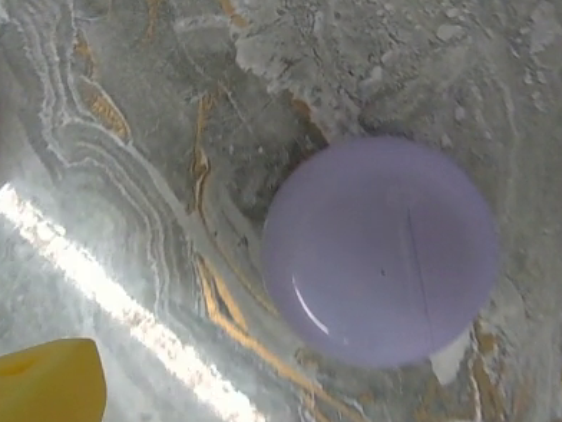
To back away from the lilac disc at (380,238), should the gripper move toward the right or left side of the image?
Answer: Left.
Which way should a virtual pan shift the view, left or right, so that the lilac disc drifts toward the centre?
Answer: Right.
